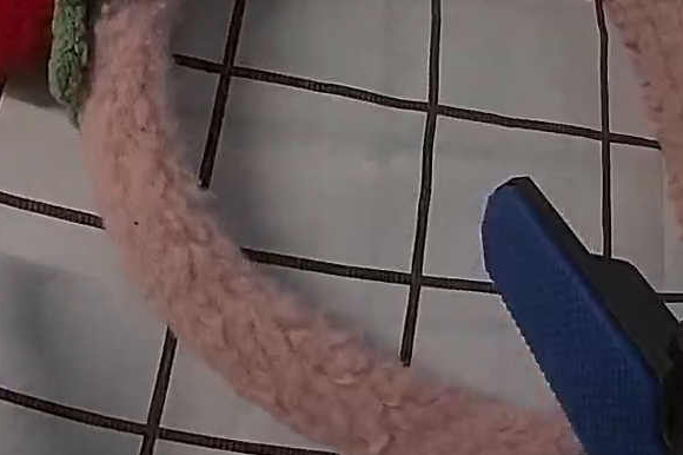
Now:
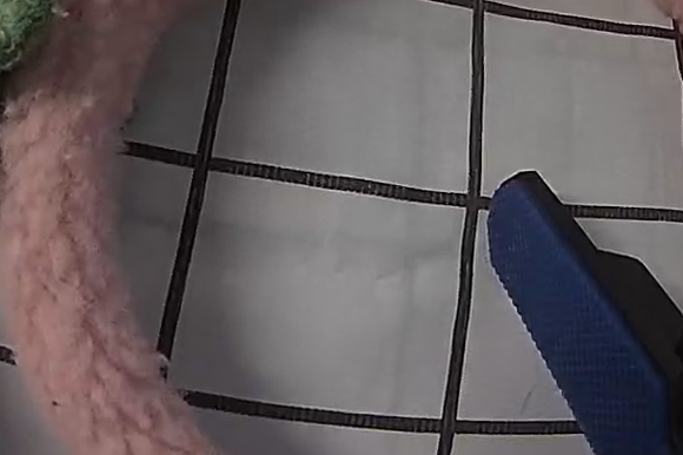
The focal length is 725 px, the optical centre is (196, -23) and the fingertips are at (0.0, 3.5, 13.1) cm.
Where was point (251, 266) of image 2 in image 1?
[265, 149]
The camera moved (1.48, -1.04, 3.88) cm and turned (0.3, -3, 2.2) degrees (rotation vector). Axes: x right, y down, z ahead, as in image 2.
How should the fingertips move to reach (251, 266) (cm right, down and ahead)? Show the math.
Match in image 1: (265, 149)
Lens distortion: too large to triangulate
Estimated depth ~ 11.0 cm
Right of the camera ~ 0.9 cm
Down from the camera ~ 4.7 cm
From the fingertips = (right, down, depth) - fingertips = (0.9, 4.7, 11.0) - (0.0, 3.5, 13.1) = (0.9, 1.2, -2.1) cm
Between the fingers? yes
